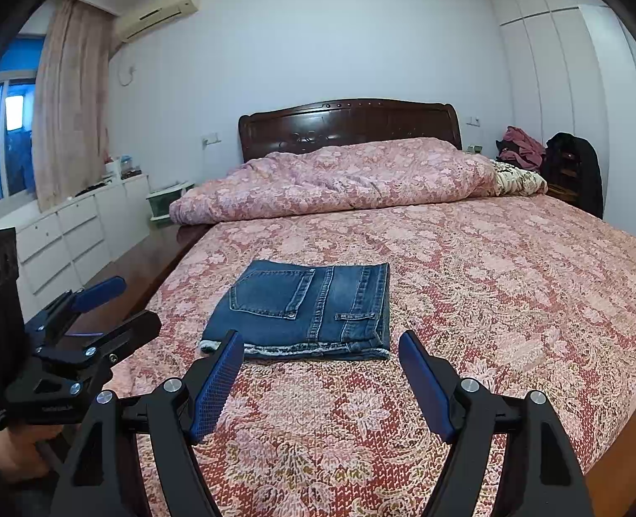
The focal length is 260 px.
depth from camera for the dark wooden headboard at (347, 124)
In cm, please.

approx. 182.3 cm

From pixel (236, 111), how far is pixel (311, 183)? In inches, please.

approx. 51.3 in

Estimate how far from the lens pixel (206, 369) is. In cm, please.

approx. 8.7 cm

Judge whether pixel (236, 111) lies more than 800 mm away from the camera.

yes

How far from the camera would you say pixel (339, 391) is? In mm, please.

approx. 263 mm

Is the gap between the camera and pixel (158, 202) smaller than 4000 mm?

yes

